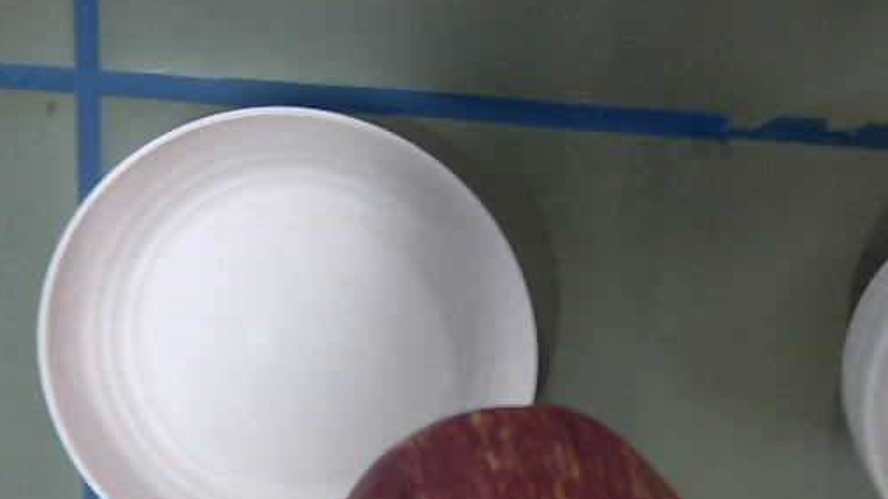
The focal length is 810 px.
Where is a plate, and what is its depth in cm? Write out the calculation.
Pixel: (281, 290)
Opposite edges: (76, 466), (460, 183)
Size in the image = sqrt((460 - 76)^2 + (466 - 183)^2) = 477 px
Physical size: about 19.9 cm
Distance = focal length * physical size / size in the image = 810 * 19.9 / 477 = 33.8 cm
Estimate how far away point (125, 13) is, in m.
0.322
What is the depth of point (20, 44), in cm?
32.6
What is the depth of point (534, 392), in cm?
35.6
